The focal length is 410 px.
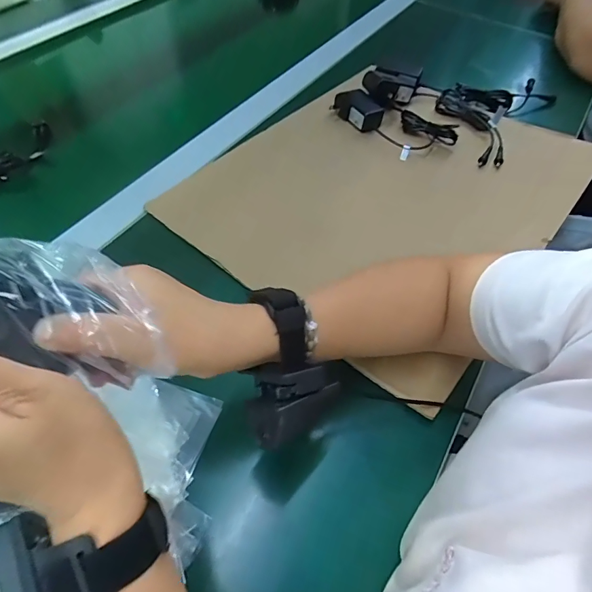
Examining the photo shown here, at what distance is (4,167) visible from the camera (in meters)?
0.52

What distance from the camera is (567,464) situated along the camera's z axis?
19.3 cm

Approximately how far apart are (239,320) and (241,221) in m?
0.46

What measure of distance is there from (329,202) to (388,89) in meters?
0.19

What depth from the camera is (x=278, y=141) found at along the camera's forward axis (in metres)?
0.54

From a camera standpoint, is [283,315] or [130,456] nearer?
[130,456]

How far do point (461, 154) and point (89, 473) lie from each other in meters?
0.57

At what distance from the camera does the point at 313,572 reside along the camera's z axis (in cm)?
29.1

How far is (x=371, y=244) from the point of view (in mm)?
643

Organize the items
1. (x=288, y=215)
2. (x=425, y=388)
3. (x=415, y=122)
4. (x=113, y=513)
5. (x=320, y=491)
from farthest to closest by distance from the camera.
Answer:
(x=288, y=215) > (x=415, y=122) > (x=425, y=388) > (x=320, y=491) > (x=113, y=513)

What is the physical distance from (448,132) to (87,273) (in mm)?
517

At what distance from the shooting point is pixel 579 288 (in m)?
0.23

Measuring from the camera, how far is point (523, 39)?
84.2 cm

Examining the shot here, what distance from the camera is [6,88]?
1173 mm

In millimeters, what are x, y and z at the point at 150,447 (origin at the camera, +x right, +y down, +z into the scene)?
(-112, 117, 316)

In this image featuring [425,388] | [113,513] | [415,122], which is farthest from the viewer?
[415,122]

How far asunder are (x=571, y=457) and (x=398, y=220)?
443mm

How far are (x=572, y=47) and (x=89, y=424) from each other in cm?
90.3

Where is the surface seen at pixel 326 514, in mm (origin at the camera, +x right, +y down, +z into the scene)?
(23, 166, 311)

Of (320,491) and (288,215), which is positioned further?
(288,215)

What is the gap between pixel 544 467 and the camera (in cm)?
20.0

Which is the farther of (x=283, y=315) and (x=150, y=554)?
(x=283, y=315)

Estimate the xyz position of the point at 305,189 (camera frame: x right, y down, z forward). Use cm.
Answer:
(1.3, -15.5, 60.0)
